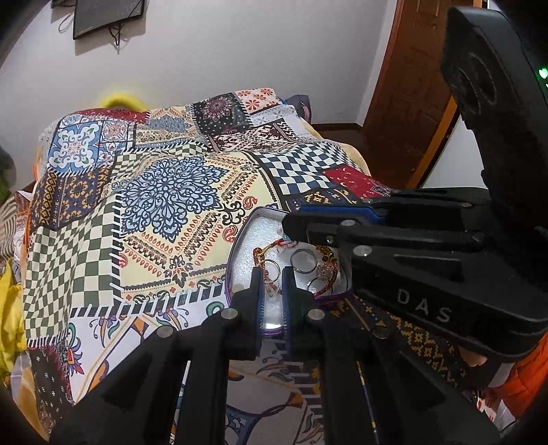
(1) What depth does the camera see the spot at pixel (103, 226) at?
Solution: 0.163 metres
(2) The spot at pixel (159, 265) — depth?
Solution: 0.160 metres
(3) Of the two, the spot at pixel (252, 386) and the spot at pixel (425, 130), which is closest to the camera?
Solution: The spot at pixel (252, 386)
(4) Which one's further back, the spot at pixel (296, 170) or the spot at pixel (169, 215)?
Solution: The spot at pixel (296, 170)
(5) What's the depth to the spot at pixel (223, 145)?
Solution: 0.454 metres
